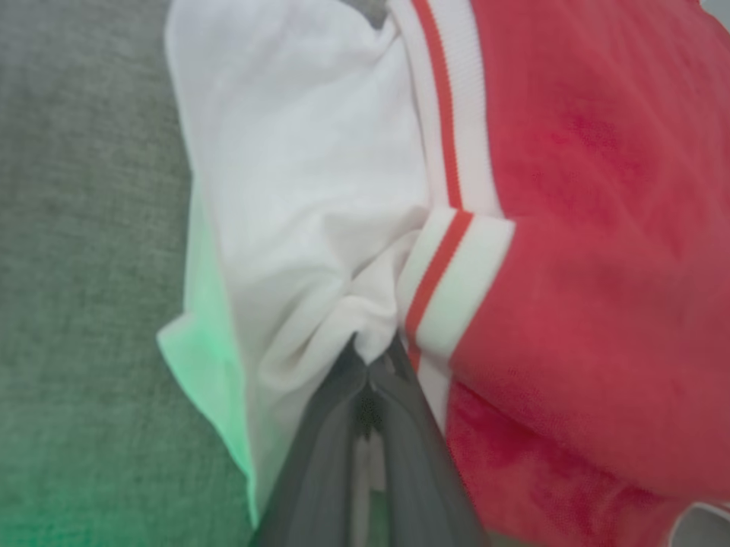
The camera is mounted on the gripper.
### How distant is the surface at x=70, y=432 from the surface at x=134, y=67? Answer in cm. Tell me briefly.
About 6.7 cm.

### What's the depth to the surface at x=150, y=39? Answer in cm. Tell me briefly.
It's about 7.4 cm away.

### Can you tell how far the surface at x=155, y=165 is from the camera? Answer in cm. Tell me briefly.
7.2 cm, roughly.

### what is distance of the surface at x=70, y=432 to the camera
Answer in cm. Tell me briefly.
Its depth is about 5.9 cm.

